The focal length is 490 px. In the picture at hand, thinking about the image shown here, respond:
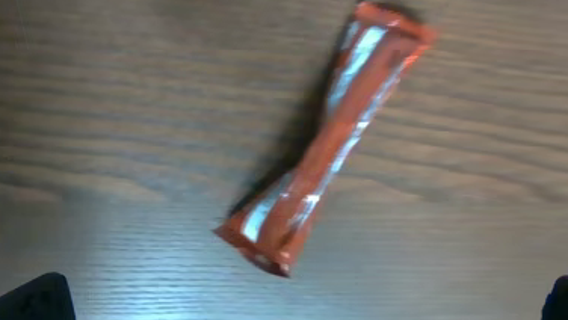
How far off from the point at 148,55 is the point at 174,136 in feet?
0.166

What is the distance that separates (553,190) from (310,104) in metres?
0.181

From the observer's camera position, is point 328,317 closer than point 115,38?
No

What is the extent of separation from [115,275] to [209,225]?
0.062 m

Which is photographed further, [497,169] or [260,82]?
[497,169]

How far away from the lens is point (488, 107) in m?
0.322

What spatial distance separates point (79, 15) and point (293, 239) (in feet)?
0.586

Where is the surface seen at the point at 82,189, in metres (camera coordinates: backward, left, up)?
(-0.294, 0.118, -0.017)

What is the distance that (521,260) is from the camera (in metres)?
0.333

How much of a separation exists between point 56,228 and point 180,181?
0.246ft

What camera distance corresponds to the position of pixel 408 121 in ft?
1.034

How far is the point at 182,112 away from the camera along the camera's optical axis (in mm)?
297

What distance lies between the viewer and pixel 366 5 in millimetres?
299

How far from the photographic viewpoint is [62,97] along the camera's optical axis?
288 millimetres

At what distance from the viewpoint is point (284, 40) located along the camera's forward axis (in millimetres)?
301

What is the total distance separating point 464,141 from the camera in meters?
0.321

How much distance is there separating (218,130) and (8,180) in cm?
12.2

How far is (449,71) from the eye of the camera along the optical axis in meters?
0.316

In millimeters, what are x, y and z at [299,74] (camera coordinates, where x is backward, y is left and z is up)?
(-304, -10, 54)

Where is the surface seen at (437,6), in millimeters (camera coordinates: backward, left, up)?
(-312, -101, 101)

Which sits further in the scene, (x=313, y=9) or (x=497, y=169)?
(x=497, y=169)
